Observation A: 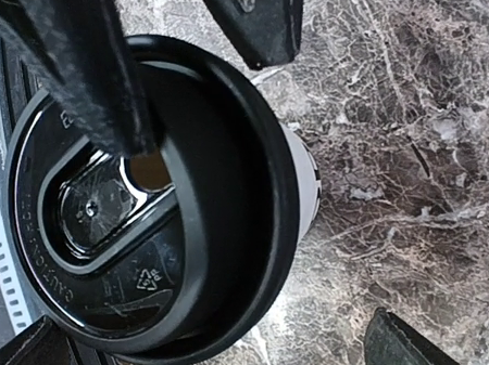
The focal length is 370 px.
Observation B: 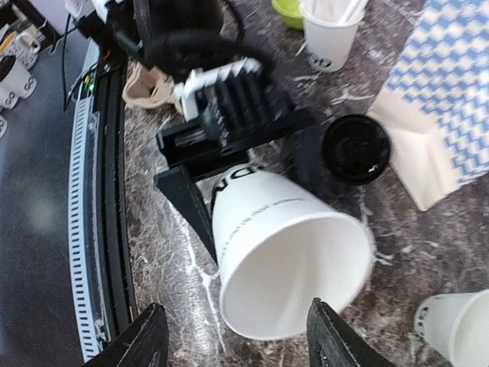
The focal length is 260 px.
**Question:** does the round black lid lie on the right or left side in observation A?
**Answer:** left

